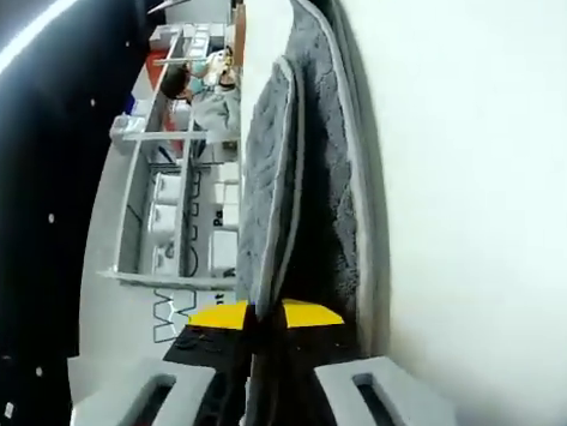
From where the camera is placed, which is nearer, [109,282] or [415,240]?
[415,240]

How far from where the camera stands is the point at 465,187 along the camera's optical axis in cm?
5.9

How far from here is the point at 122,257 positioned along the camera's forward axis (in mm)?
1961

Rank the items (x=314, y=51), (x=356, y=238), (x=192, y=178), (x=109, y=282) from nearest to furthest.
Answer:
(x=356, y=238)
(x=314, y=51)
(x=109, y=282)
(x=192, y=178)

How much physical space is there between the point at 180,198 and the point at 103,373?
212.5 cm

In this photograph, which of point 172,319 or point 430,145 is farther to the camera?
point 172,319

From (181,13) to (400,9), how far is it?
675.5 cm

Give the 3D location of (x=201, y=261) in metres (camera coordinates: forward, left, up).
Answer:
(2.612, 0.867, -0.529)

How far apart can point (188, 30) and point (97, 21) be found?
2.197m

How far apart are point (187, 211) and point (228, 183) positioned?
0.584 metres

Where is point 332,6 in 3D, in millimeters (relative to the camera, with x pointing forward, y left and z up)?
(112, -33, 121)

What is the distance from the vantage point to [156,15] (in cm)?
402.0

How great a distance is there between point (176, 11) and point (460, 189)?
6.840m

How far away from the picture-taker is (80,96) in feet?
6.940

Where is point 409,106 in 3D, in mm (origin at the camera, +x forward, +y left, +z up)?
(79, -47, 38)

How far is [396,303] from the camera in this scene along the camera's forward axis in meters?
0.091

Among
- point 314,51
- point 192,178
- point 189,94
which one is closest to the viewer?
point 314,51

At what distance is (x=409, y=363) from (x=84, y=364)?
3.158 m

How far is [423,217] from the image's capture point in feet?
0.255

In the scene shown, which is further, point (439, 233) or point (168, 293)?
point (168, 293)

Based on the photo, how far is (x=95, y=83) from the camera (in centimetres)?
237.8

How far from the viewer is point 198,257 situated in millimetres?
2617

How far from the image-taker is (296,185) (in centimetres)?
12.5
